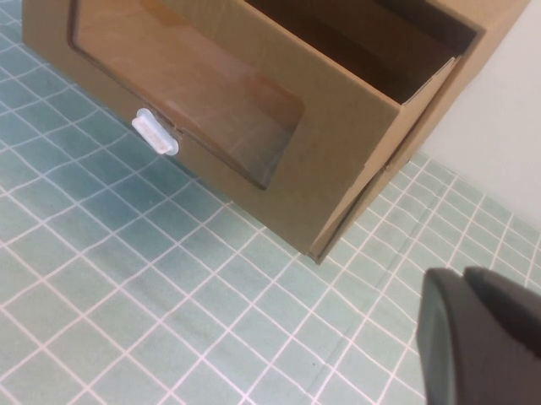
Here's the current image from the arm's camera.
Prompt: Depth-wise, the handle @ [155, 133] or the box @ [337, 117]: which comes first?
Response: That's the box.

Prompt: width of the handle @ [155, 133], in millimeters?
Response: 15 mm

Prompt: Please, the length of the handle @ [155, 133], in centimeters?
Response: About 3.8 cm, I think.

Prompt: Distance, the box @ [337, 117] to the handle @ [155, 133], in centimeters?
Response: About 13.4 cm, straight-line.

